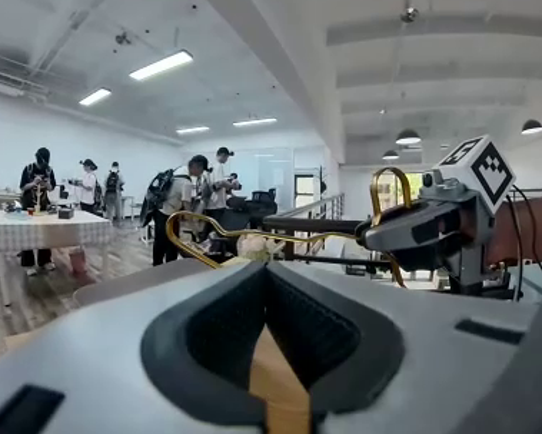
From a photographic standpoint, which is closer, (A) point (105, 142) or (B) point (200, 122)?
(A) point (105, 142)

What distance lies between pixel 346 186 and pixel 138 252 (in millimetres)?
5074

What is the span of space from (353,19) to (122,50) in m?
4.125

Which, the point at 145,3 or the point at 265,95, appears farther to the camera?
the point at 265,95

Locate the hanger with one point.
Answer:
(226, 234)

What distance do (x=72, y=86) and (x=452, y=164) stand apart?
6.530m

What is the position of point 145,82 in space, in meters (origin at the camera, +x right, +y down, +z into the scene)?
(-3.006, -3.029, 3.927)

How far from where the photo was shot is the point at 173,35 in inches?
97.55

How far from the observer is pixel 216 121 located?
18.575 ft

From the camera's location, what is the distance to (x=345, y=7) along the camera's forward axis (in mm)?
2053

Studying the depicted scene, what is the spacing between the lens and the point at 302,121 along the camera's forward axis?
17.827ft

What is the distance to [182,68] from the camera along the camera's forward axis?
137.44 inches

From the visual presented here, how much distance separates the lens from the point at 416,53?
2.876 meters

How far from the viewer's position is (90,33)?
2.000 m

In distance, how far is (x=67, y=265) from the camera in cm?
231.6

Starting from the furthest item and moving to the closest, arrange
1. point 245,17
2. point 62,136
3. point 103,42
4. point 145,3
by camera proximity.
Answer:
1. point 62,136
2. point 103,42
3. point 145,3
4. point 245,17

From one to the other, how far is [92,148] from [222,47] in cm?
429.6

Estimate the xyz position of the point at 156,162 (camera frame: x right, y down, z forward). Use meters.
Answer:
(-3.519, -1.538, 5.961)
